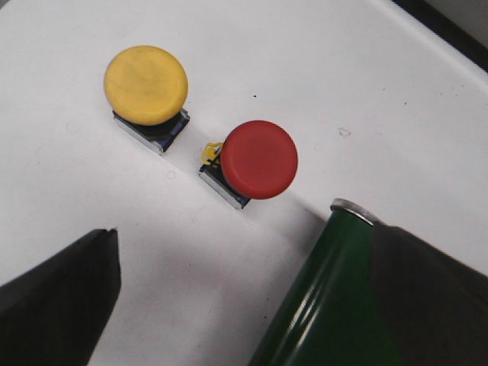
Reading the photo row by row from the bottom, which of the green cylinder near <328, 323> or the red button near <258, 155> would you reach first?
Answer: the green cylinder
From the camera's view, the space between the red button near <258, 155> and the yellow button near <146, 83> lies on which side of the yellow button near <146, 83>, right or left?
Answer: right
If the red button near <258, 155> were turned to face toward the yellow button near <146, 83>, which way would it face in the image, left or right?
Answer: left
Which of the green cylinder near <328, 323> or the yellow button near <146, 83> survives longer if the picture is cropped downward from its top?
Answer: the green cylinder
